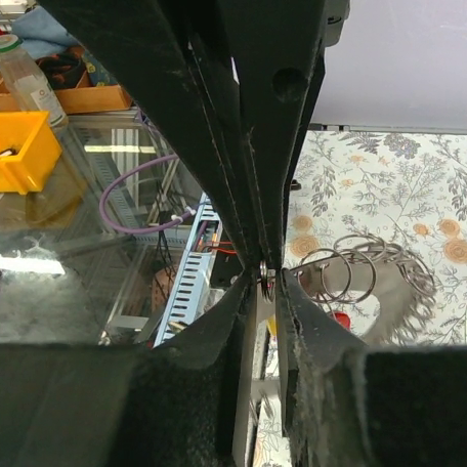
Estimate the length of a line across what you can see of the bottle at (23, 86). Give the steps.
Actual span: about 6.7 cm
Edges: (11, 94), (43, 73)
Span in the image = sqrt((43 - 11)^2 + (94 - 73)^2) = 38 px
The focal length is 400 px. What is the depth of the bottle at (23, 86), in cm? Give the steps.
Depth = focal length * actual span / span in the image = 400 * 6.7 / 38 = 70.5 cm
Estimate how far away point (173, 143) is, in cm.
10.4
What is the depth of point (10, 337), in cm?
48.8
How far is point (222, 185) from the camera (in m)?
0.116
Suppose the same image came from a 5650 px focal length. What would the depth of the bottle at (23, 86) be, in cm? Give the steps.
Depth = focal length * actual span / span in the image = 5650 * 6.7 / 38 = 996.2 cm
